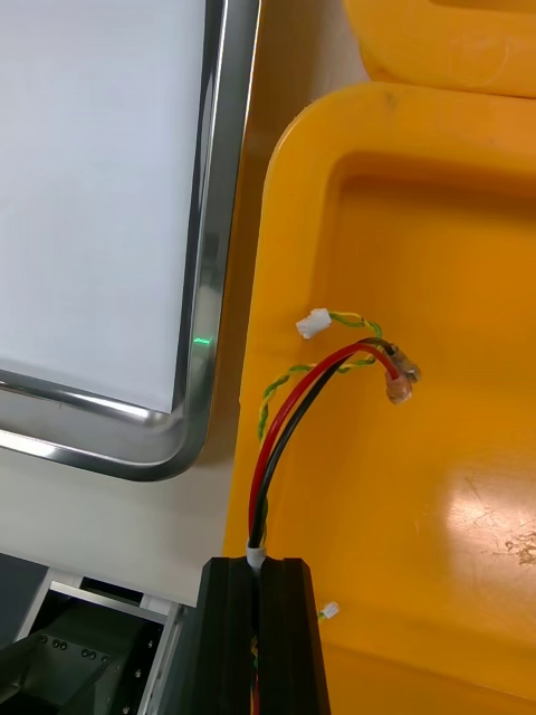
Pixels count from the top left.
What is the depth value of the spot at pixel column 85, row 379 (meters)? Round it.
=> It's roughly 0.23 m from the lens.
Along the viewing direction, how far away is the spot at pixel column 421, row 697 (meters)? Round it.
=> Maybe 0.25 m.
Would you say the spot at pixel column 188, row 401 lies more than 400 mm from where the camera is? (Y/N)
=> N
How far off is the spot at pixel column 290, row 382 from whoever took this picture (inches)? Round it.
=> The camera is 5 in from the spot at pixel column 290, row 382.
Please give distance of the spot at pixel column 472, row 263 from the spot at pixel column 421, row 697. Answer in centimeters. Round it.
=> I'd say 25 cm.
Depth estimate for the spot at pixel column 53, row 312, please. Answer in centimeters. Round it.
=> 22 cm or so.
